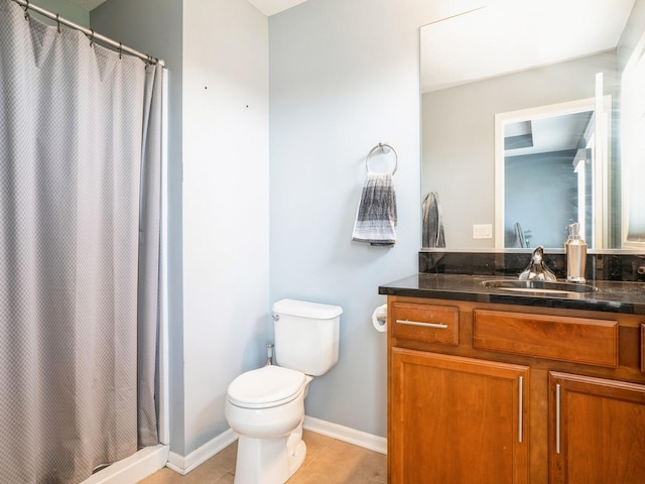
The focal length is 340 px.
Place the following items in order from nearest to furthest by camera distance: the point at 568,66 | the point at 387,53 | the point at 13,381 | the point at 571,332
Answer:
1. the point at 571,332
2. the point at 13,381
3. the point at 568,66
4. the point at 387,53

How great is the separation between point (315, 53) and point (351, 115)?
0.45 meters

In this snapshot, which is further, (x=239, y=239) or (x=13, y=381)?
(x=239, y=239)

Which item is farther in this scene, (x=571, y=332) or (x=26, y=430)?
(x=26, y=430)

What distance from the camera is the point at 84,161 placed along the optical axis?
4.52ft

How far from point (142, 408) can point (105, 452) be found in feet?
0.67

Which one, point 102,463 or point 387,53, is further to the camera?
point 387,53

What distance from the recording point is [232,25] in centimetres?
188

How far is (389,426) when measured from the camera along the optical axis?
1.23 metres

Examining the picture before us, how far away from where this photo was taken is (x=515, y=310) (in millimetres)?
1025

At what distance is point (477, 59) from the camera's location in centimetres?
161

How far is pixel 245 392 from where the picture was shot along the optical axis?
4.70 ft

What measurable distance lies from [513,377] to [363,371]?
94cm

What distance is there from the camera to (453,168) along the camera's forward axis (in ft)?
5.44

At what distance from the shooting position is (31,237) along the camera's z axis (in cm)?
124

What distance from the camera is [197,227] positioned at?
66.4 inches

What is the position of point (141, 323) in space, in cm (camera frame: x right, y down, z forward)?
(-85, 38, 161)

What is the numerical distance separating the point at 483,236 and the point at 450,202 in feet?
0.72

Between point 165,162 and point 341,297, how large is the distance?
45.1 inches

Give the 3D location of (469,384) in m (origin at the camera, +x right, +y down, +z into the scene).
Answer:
(0.47, 0.46, 1.09)

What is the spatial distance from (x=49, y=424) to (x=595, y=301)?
1.90m

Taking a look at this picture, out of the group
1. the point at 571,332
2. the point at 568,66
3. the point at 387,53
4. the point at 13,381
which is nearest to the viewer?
the point at 571,332

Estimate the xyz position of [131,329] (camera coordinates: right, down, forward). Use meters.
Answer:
(-0.86, 0.39, 1.53)
